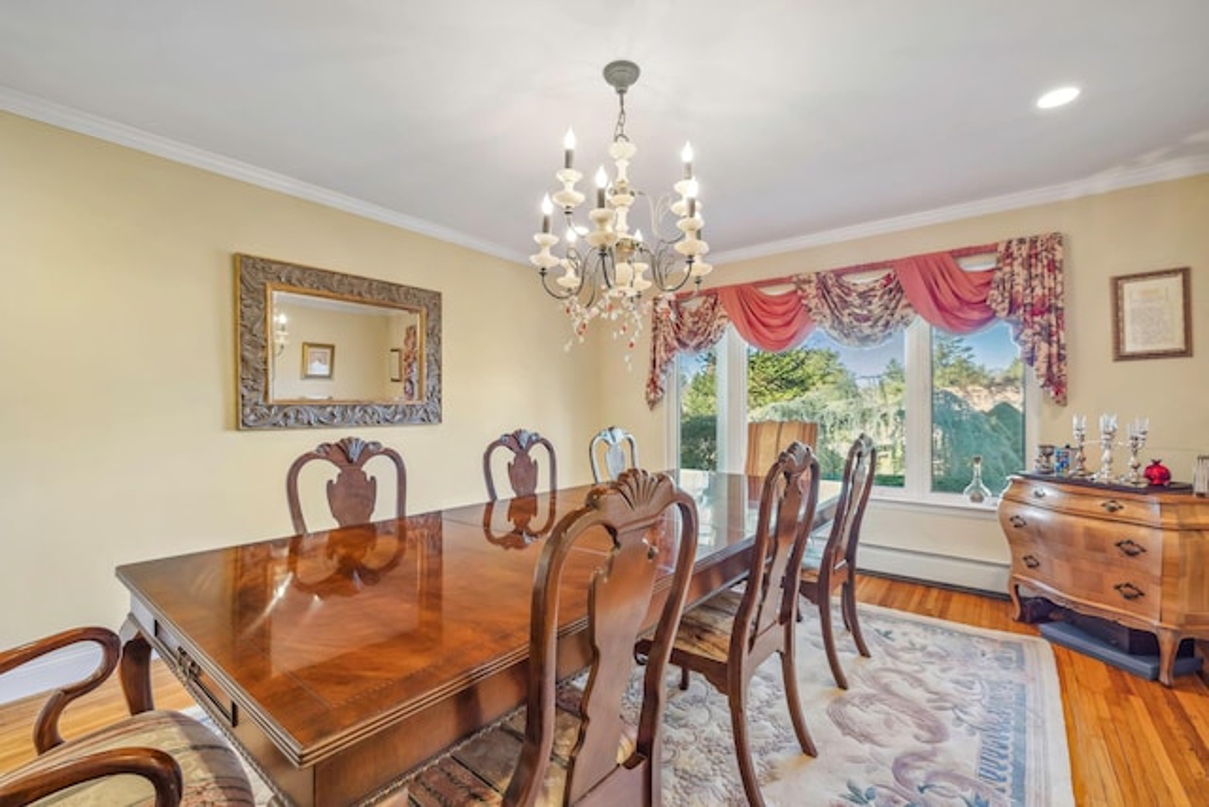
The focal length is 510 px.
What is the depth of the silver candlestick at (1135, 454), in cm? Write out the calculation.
Edges: (1138, 418), (1132, 484)
Real span ~ 32.7 cm
Span in the image = sqrt((1138 - 1132)**2 + (484 - 418)**2) = 66 px
Depth = focal length * real span / span in the image = 510 * 32.7 / 66 = 252.7 cm
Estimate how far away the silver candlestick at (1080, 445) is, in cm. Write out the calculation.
Edges: (1079, 414), (1079, 476)
Real span ~ 33.3 cm
Span in the image = 476 - 414 = 62 px
Depth = focal length * real span / span in the image = 510 * 33.3 / 62 = 273.9 cm
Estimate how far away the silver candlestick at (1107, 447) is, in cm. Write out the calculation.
Edges: (1108, 413), (1105, 480)
Real span ~ 34.5 cm
Span in the image = sqrt((1108 - 1105)**2 + (480 - 413)**2) = 67 px
Depth = focal length * real span / span in the image = 510 * 34.5 / 67 = 262.6 cm
